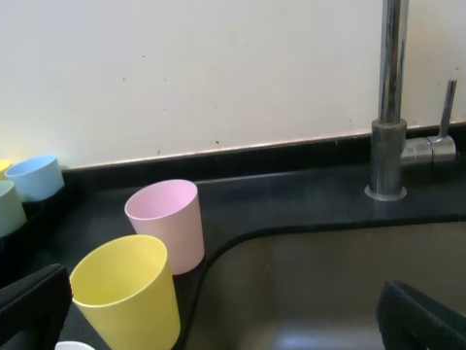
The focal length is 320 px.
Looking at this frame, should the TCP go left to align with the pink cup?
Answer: Yes
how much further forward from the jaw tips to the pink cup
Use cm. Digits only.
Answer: 22.7
